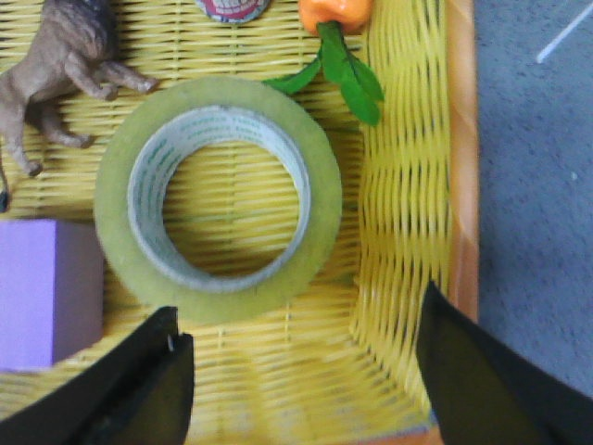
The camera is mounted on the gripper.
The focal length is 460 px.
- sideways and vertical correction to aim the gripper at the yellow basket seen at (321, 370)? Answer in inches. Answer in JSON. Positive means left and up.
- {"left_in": -0.4, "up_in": -3.5}
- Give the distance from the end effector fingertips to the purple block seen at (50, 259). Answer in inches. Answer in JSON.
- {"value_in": 5.2}
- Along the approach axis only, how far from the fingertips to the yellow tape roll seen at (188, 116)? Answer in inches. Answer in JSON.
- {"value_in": 4.7}
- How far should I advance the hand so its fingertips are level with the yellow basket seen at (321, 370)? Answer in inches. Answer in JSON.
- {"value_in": 3.7}
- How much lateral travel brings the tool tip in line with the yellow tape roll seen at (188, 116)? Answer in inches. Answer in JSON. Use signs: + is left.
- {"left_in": 2.1}
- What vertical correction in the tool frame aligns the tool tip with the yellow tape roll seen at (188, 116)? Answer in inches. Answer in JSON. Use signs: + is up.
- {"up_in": 1.5}
